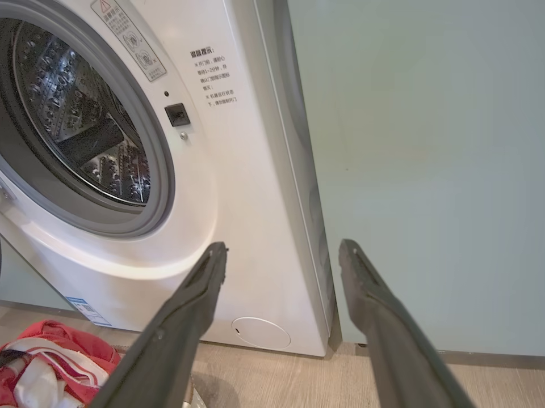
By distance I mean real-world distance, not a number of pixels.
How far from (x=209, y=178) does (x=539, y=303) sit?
0.425 meters

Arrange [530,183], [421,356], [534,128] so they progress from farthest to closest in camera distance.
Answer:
1. [530,183]
2. [534,128]
3. [421,356]

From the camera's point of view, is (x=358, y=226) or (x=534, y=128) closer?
(x=534, y=128)

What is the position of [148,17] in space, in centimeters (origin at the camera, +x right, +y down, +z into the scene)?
(-10.2, -15.4, 22.6)

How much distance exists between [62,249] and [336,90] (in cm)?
55.8

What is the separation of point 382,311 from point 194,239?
37.1cm

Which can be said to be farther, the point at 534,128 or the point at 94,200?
the point at 94,200

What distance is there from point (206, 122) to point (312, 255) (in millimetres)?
211

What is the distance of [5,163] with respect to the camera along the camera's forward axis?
16.75 inches

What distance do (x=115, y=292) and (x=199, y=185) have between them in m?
0.362

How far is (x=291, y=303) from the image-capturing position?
0.419 m

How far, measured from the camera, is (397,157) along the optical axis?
0.824 feet

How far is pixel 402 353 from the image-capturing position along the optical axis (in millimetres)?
60

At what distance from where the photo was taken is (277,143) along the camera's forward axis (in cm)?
27.3

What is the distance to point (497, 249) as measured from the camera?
283 mm

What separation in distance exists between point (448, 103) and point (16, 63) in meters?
0.573

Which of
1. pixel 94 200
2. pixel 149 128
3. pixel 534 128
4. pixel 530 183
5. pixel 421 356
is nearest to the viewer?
pixel 421 356

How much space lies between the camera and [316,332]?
45.4cm

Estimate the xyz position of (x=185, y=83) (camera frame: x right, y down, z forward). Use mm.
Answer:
(-79, -109, 252)

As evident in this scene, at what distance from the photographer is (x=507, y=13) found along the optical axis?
17.3 cm

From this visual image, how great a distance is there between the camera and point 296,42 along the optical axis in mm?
216

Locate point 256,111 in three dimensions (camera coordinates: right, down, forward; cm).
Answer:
(-1.4, -8.4, 25.1)

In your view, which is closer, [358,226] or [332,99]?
[332,99]
